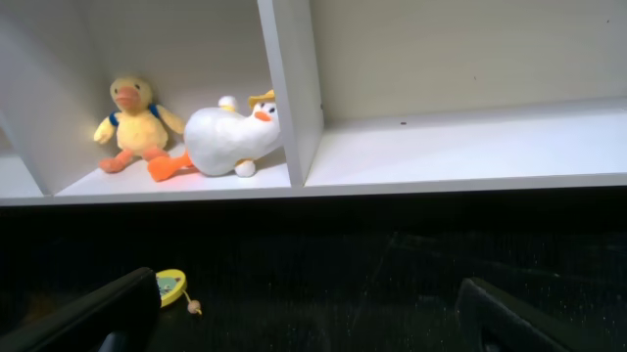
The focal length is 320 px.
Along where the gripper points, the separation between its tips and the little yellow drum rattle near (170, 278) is 6.9 inches.
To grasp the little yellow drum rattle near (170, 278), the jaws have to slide left.
